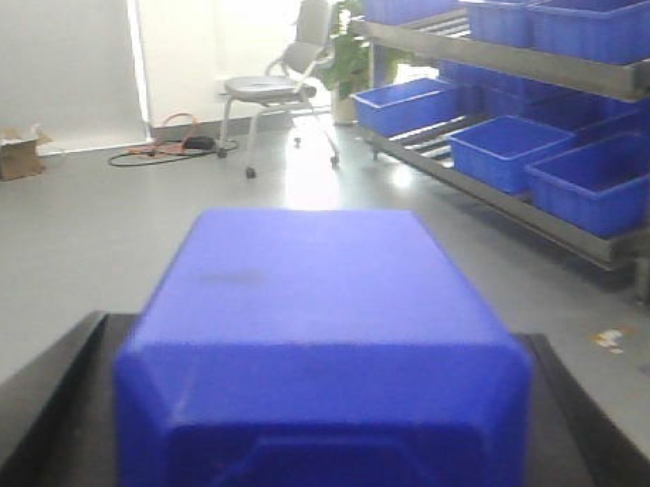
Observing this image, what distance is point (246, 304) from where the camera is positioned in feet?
0.280

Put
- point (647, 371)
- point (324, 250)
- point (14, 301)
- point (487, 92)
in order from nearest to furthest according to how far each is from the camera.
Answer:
point (324, 250) < point (647, 371) < point (14, 301) < point (487, 92)

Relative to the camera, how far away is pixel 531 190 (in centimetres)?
241.0

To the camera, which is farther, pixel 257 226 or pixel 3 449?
pixel 257 226

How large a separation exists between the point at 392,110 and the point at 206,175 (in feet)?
3.258

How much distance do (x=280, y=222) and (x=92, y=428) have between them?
0.137ft

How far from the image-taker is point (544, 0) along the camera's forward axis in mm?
2259

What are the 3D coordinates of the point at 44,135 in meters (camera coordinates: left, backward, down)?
(1.505, -3.712, -0.579)

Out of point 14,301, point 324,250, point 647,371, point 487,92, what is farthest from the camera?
point 487,92

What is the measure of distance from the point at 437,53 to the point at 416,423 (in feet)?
9.421

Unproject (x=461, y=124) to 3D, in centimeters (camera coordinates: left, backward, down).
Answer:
(-65.2, -335.8, -57.0)

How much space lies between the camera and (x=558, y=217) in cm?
231.7

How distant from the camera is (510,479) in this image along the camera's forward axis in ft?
0.248

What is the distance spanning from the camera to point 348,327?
0.081 metres

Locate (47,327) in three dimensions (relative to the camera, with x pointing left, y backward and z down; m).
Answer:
(0.870, -2.189, 0.263)

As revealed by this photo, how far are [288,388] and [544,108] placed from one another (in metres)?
3.056

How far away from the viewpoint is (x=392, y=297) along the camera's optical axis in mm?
88

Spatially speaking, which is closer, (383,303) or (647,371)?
(383,303)

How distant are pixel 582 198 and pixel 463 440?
2.254m

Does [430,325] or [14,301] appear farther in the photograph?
[14,301]

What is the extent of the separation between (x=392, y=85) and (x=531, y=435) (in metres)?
3.501

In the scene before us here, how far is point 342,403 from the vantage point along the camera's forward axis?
0.072 meters

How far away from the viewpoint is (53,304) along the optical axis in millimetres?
2318
